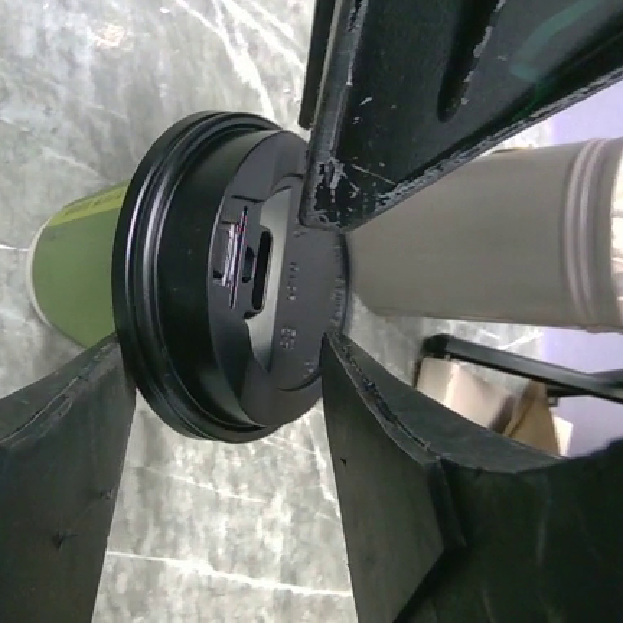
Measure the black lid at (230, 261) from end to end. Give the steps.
Actual size ≈ 9.0 cm
Edge pixels: (230, 114), (230, 440)
Size in the image = 440 − 114 = 326 px
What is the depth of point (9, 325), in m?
0.231
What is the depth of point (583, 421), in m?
0.570
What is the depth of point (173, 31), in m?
0.284
